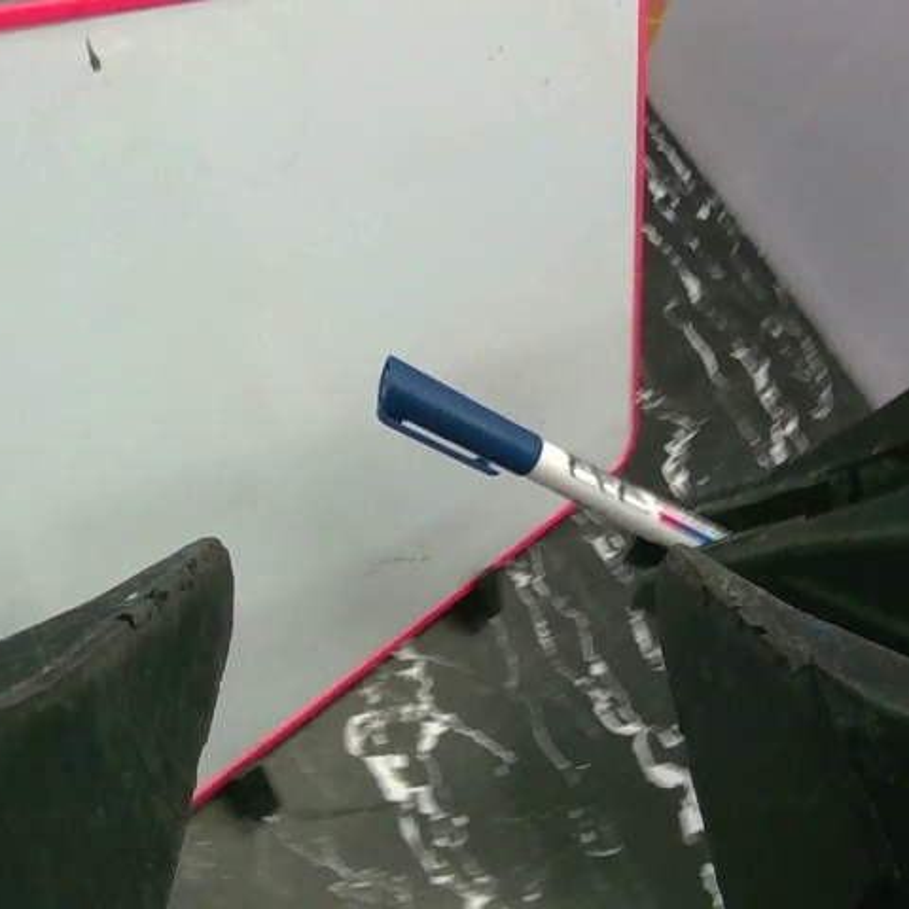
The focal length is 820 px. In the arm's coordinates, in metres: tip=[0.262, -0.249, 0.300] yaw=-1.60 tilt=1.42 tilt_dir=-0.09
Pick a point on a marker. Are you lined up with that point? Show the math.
Marker: pixel (421, 408)
Spot straight below the gripper: (232, 784)
Gap right in the image ~ 0.001 m
Gap up in the image ~ 0.044 m
Image right, in the arm's axes = (cos(yaw), sin(yaw)) = (cos(-1.60), sin(-1.60)) = (-0.029, -1.000)
Image up, in the arm's axes = (-sin(yaw), cos(yaw)) = (1.000, -0.029)
Move = gap right * image right + gap up * image up = 0.001 * (-0.029, -1.000) + 0.044 * (1.000, -0.029) = (0.044, -0.002) m
Goal = tip + move = (0.262, -0.249) + (0.044, -0.002) = (0.306, -0.251) m
Length of the move = sqrt(0.044**2 + (-0.002)**2) = 0.044 m
Lined up (within 0.02 m)? 0.044 >= 0.02, so no
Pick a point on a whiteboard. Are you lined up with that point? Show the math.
Whiteboard: pixel (65, 250)
Spot straight below the gripper: (232, 784)
Gap right in the image ~ -0.090 m
Gap up in the image ~ 0.113 m
Image right, in the arm's axes = (cos(yaw), sin(yaw)) = (cos(-1.60), sin(-1.60)) = (-0.029, -1.000)
Image up, in the arm's axes = (-sin(yaw), cos(yaw)) = (1.000, -0.029)
Move = gap right * image right + gap up * image up = -0.090 * (-0.029, -1.000) + 0.113 * (1.000, -0.029) = (0.116, 0.087) m
Goal = tip + move = (0.262, -0.249) + (0.116, 0.087) = (0.378, -0.162) m
Length of the move = sqrt(0.116**2 + 0.087**2) = 0.145 m
Lined up (within 0.02 m)? 0.145 >= 0.02, so no
